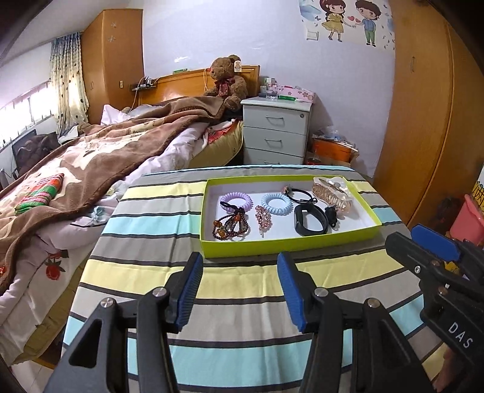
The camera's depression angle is 36 deg.
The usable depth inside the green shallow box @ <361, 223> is 31 mm.
